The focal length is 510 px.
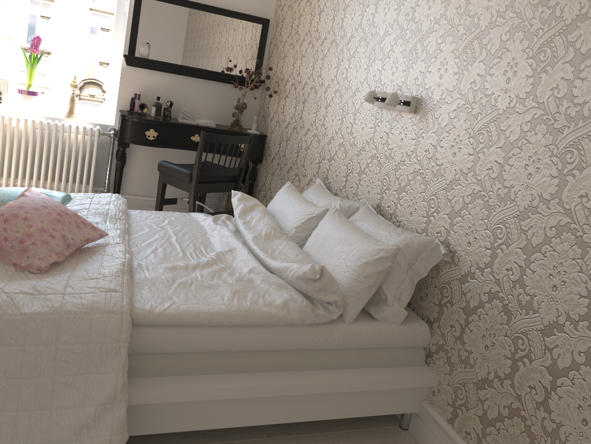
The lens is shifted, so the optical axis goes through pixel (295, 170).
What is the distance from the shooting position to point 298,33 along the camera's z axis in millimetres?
3619

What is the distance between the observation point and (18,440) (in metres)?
1.30

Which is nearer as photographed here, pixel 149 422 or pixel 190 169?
pixel 149 422

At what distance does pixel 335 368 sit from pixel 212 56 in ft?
9.58

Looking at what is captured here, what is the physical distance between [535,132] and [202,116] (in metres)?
3.00

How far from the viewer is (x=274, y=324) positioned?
1.68 m

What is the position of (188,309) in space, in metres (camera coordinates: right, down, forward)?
(-0.33, 0.43, 1.59)

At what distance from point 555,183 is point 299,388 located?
1.02 meters

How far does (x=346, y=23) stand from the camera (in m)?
2.92

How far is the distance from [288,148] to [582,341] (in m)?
2.41

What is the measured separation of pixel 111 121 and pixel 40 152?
66cm

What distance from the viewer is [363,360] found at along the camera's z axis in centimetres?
182

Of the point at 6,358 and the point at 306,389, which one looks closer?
the point at 6,358

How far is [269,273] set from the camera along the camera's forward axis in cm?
187

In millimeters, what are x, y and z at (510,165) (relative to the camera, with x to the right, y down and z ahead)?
(701, -18, 1660)

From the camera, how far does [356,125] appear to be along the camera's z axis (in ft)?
8.73

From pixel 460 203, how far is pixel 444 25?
74cm

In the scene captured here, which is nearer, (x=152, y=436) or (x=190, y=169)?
(x=152, y=436)

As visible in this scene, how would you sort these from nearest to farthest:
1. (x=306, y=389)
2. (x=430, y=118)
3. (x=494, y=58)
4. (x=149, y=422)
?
(x=149, y=422) < (x=306, y=389) < (x=494, y=58) < (x=430, y=118)

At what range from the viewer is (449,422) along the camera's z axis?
1.79 meters

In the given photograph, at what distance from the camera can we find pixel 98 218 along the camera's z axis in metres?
2.11

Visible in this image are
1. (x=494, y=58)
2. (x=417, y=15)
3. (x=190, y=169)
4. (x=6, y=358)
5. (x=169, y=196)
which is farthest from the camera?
(x=169, y=196)

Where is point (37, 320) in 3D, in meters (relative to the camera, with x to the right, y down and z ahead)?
(-0.70, 0.40, 1.37)
